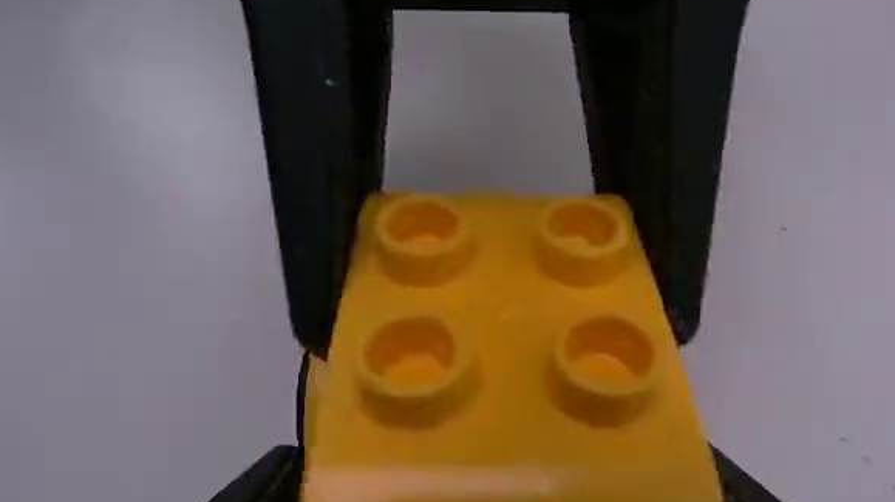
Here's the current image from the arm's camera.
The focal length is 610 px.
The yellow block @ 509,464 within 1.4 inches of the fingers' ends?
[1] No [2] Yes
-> 1
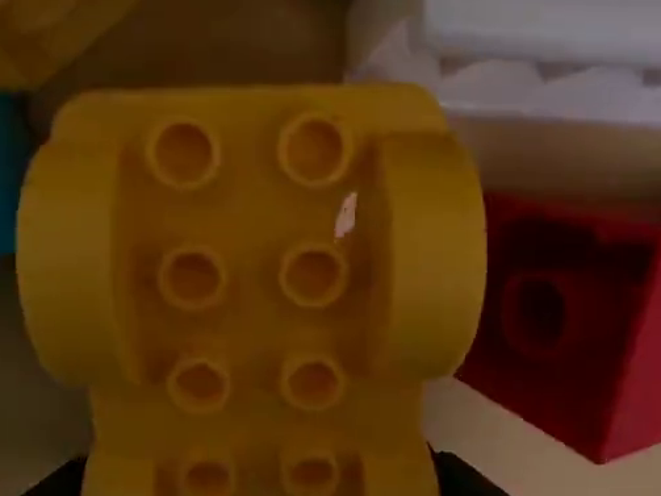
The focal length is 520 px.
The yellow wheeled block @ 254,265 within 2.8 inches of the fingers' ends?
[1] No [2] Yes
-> 2
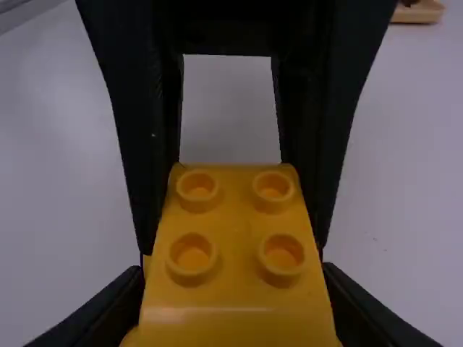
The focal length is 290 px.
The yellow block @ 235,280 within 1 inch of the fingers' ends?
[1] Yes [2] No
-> 2
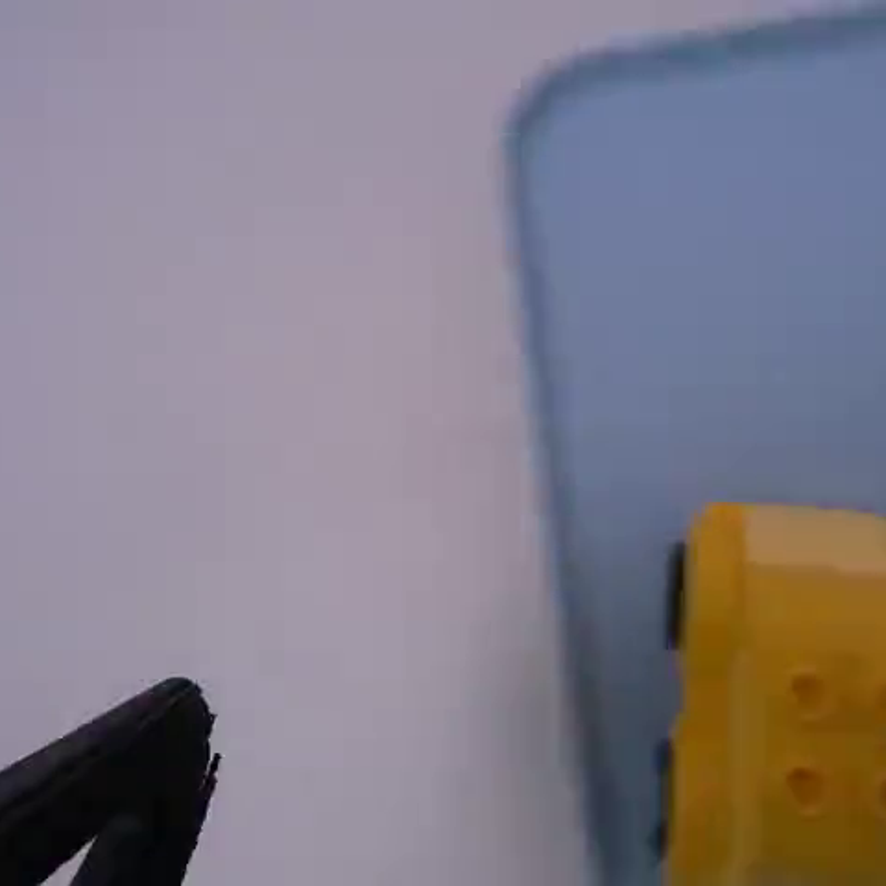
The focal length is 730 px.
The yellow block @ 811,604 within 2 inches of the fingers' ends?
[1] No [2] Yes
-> 1
